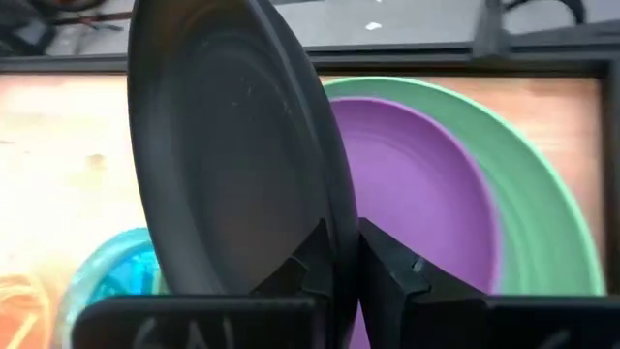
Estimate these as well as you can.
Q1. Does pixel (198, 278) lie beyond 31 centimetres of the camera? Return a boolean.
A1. false

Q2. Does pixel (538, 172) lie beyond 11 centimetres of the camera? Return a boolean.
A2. true

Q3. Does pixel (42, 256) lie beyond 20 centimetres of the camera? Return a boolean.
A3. true

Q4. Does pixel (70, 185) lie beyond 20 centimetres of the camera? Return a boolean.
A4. true

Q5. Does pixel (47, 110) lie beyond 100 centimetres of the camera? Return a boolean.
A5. false

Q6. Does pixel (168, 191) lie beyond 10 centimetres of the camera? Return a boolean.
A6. true

